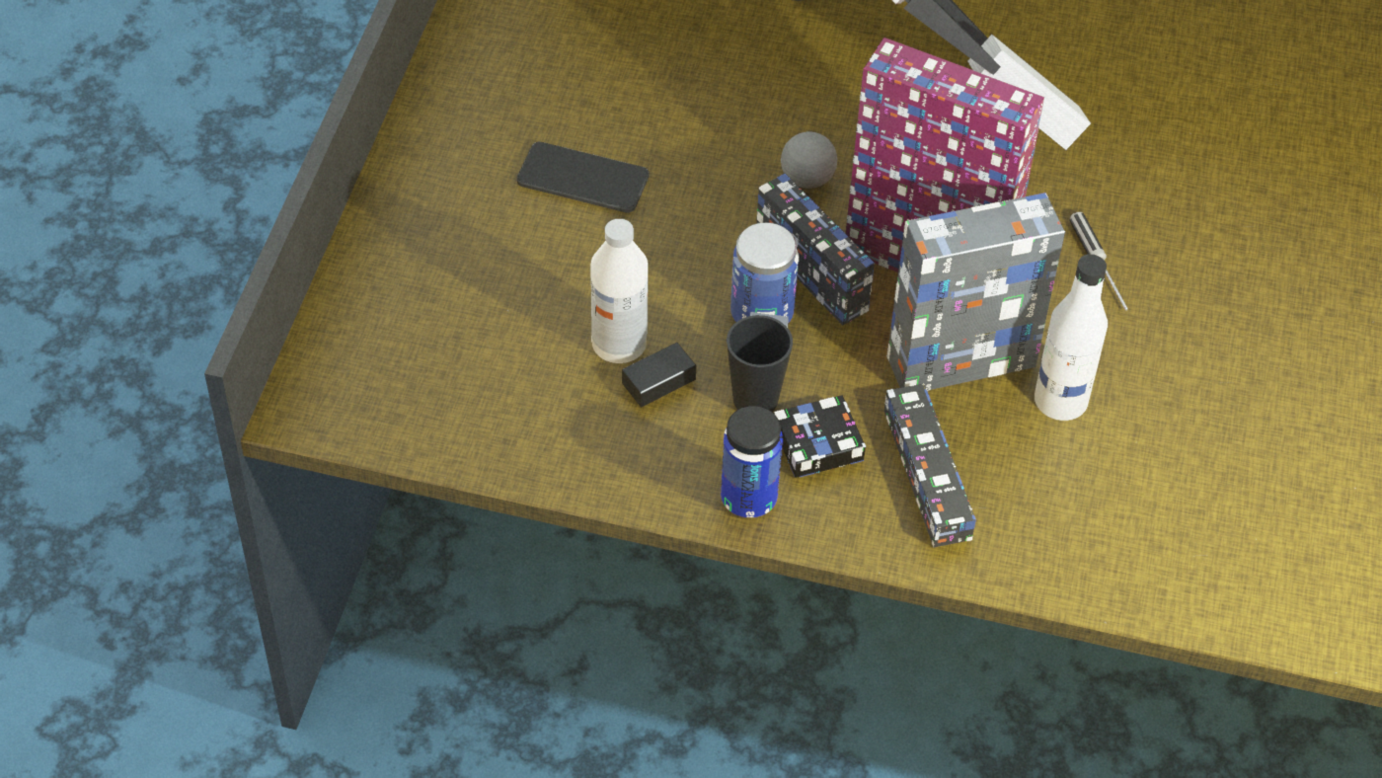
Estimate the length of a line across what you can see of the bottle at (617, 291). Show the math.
Real size ~ 6.0 cm
Edges: (591, 291), (647, 291)
Size in the image = 647 - 591 = 56 px
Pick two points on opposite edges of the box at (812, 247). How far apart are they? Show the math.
Real size ~ 18.2 cm
Edges: (758, 191), (868, 304)
Size in the image = sqrt((868 - 758)**2 + (304 - 191)**2) = 158 px
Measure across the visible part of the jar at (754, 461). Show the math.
Real size ~ 6.1 cm
Edges: (722, 459), (780, 463)
Size in the image = sqrt((780 - 722)**2 + (463 - 459)**2) = 58 px
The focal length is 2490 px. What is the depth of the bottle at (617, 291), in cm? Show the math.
Distance from the camera = focal length * real size / size in the image = 2490 * 6.0 / 56 = 266.8 cm
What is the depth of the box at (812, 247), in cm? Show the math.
Distance from the camera = focal length * real size / size in the image = 2490 * 18.2 / 158 = 286.8 cm
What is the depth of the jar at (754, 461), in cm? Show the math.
Distance from the camera = focal length * real size / size in the image = 2490 * 6.1 / 58 = 261.9 cm
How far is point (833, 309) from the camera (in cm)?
283.0
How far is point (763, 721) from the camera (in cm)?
322.4
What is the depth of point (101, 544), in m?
3.367
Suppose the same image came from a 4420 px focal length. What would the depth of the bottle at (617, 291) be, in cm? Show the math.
Distance from the camera = focal length * real size / size in the image = 4420 * 6.0 / 56 = 473.6 cm
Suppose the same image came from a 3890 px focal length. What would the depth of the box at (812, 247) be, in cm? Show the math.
Distance from the camera = focal length * real size / size in the image = 3890 * 18.2 / 158 = 448.1 cm
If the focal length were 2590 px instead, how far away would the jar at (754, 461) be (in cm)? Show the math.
Distance from the camera = focal length * real size / size in the image = 2590 * 6.1 / 58 = 272.4 cm
